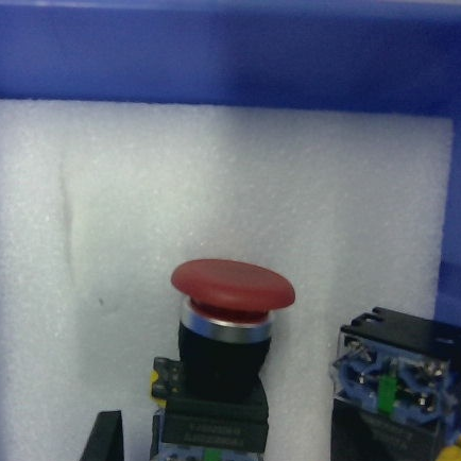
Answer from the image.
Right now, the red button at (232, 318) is 4.1 centimeters from the gripper tips.
